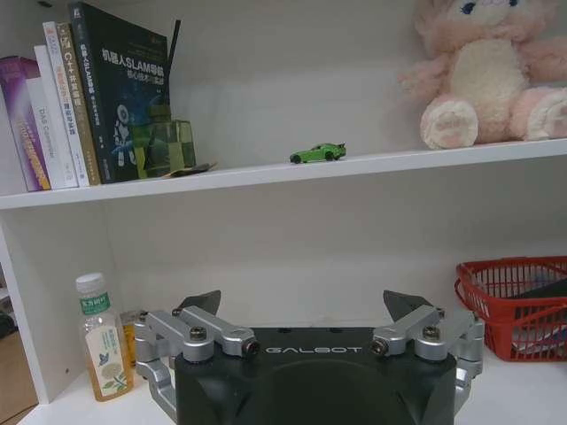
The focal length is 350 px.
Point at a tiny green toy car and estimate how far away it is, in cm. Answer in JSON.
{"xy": [318, 154], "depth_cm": 49.2}
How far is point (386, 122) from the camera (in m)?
0.652
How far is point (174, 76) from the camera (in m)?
0.679
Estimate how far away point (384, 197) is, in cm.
68.0
